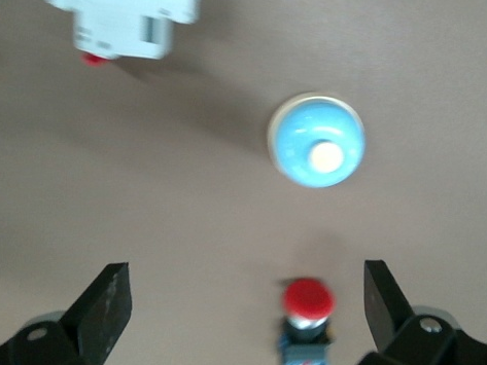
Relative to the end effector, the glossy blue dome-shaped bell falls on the right.
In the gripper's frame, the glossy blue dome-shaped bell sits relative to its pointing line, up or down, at two inches up.
